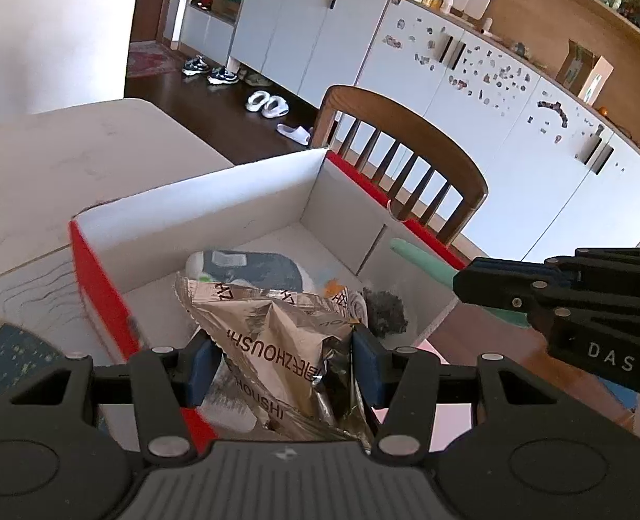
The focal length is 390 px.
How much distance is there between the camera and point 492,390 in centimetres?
7.9

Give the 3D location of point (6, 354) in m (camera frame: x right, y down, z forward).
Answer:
(-0.255, 0.084, 0.243)

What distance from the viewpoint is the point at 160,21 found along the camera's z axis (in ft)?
8.20

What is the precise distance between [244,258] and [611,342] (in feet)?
1.02

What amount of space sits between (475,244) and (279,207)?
1.72 m

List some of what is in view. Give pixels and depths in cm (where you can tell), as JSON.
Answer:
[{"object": "wooden chair", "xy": [409, 161]}, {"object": "red box", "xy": [106, 302], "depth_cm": 23.0}, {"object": "crumpled silver foil wrapper", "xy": [284, 349], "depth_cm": 13.4}]

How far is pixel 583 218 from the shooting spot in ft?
4.97

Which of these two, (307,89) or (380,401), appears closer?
(380,401)

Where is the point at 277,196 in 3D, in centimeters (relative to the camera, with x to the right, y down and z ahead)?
(-4.4, -6.7, 41.3)

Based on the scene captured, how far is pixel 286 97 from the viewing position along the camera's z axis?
2.39 m

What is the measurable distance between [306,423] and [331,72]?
216.9 cm

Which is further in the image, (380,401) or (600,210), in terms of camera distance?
(600,210)

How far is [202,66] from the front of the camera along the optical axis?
7.838 ft

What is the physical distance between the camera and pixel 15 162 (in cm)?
37.8

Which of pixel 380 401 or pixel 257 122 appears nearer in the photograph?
pixel 380 401

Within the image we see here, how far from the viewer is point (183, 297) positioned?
0.14 metres

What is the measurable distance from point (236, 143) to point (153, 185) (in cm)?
165.6

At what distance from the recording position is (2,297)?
0.27 metres
